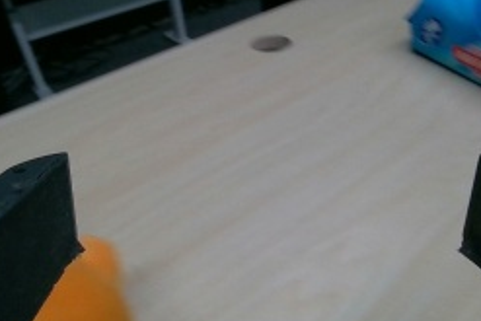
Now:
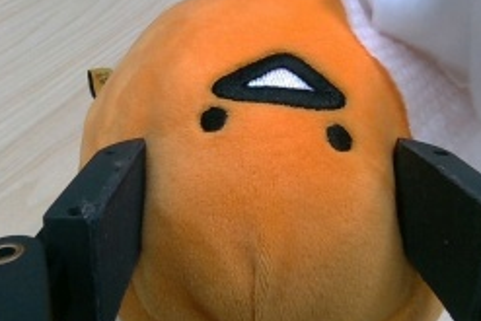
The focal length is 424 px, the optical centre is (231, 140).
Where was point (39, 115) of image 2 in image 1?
[338, 187]
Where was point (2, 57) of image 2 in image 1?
[299, 131]
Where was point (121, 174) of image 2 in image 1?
on the gripper
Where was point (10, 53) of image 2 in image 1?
[304, 129]
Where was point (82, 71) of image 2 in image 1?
[366, 155]
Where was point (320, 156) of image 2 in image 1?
out of view
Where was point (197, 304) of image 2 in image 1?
out of view
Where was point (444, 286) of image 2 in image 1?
on the gripper
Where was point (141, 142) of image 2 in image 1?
out of view
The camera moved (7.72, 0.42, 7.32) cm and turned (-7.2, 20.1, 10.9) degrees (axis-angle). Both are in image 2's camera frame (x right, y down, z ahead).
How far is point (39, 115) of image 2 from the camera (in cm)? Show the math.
Same point in image 1: (338, 187)
Lens distortion: small
With the camera's turn undone = (338, 187) rotated by (7.2, -20.1, -10.9) degrees = (189, 126)
Shift in x = 189 - 39 = 150 px
Pixels from centre = 189 - 231 = -42 px
Depth = (focal length × move right - pixels from centre × move ahead) / shift = (424 × 7.72 - (-42) × 7.32) / 150 = (3273.28 - (-307.44)) / 150 = 3580.72 / 150 = 23.9 cm
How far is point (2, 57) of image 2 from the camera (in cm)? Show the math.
Same point in image 1: (299, 131)
Lens distortion: small
With the camera's turn undone = (299, 131) rotated by (7.2, -20.1, -10.9) degrees = (141, 78)
Shift in x = 141 - 2 = 139 px
Pixels from centre = 141 - 231 = -90 px
Depth = (focal length × move right - pixels from centre × move ahead) / shift = (424 × 7.72 - (-90) × 7.32) / 139 = (3273.28 - (-658.8)) / 139 = 3932.08 / 139 = 28.3 cm
